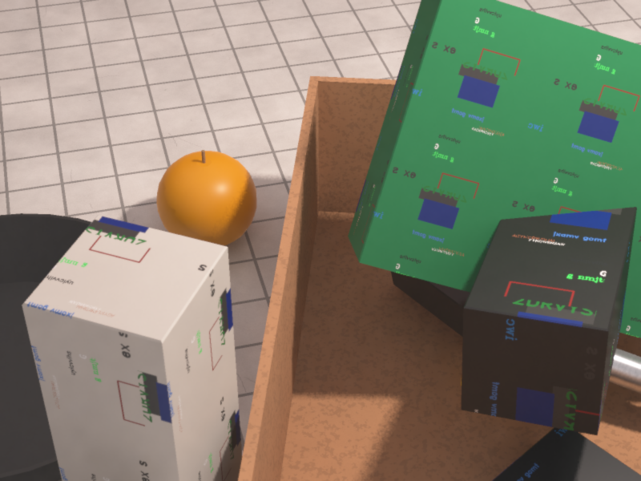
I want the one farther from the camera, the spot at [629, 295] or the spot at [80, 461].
spot at [629, 295]
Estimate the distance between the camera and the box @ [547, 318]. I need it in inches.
23.2
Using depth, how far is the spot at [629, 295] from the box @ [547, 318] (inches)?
4.9
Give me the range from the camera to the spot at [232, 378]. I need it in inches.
22.1
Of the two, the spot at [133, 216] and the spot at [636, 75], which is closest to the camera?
spot at [636, 75]
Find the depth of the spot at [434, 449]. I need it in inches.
27.6
